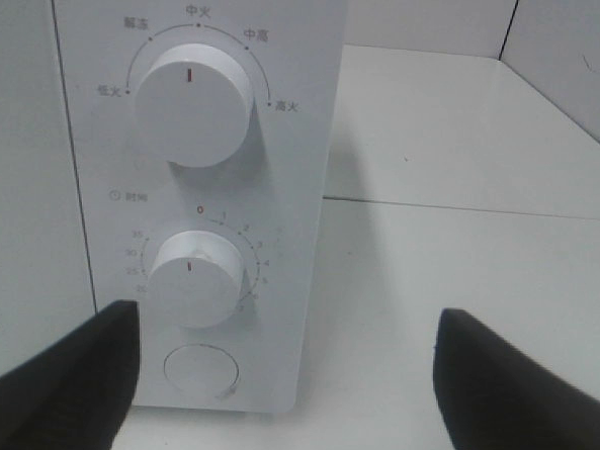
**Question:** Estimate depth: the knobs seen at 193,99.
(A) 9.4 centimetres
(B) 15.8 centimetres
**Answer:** (B)

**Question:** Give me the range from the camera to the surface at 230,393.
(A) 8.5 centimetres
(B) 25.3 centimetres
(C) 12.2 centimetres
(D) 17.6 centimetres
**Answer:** (B)

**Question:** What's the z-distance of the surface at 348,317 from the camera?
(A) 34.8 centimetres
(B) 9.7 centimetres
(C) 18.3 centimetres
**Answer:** (A)

